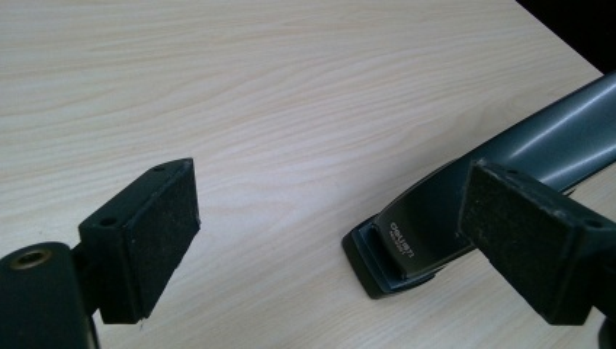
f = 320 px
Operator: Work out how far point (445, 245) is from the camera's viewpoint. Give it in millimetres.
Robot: 166 mm
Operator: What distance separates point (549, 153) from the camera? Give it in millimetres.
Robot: 147 mm
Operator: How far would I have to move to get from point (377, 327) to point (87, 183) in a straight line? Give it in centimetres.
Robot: 20.1 cm
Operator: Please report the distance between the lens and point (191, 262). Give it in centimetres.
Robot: 18.7 cm
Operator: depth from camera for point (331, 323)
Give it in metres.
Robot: 0.187 m
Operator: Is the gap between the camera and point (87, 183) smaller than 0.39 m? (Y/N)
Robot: Y
